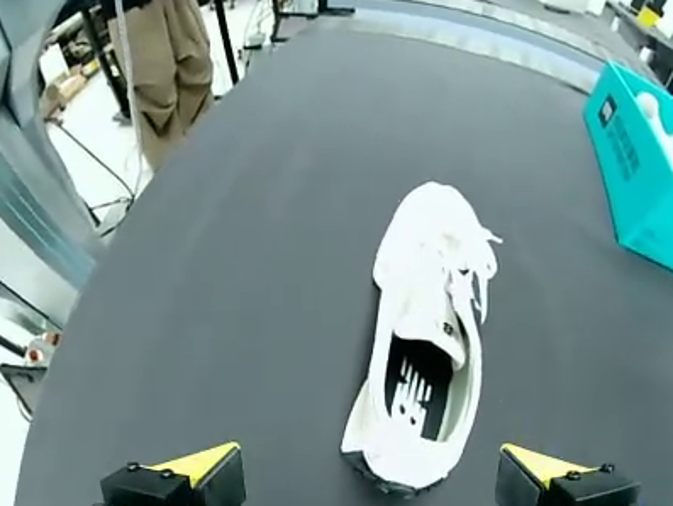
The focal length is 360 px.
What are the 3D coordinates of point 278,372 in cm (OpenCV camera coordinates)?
(-5.3, 10.5, 30.3)

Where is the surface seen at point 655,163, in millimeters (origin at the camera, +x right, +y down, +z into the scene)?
(389, -140, 307)

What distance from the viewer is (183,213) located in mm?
422

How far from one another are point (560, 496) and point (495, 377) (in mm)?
257

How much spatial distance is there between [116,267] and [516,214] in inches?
19.48

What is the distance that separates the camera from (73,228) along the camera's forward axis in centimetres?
61.3

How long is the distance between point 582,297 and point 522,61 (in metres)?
0.650

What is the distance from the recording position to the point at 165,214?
42.4cm

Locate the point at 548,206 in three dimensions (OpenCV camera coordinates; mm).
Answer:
(273, -73, 408)

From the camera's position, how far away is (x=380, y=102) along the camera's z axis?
53.9 centimetres

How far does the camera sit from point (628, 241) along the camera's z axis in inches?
14.18

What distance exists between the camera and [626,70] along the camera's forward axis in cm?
44.3

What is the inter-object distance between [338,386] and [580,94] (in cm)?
80.5

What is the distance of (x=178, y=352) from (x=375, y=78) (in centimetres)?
53.7

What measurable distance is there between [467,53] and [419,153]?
0.430m

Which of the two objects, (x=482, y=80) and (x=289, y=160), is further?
(x=482, y=80)

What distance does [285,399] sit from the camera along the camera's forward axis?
28.8 cm

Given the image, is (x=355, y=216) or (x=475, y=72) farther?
(x=475, y=72)

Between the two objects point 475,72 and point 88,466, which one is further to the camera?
point 475,72

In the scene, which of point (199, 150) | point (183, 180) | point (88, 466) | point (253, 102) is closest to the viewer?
point (88, 466)

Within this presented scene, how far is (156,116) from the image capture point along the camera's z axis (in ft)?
4.471

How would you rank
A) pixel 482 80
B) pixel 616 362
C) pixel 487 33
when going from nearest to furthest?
1. pixel 616 362
2. pixel 482 80
3. pixel 487 33

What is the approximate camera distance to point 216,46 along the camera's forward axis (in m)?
1.946
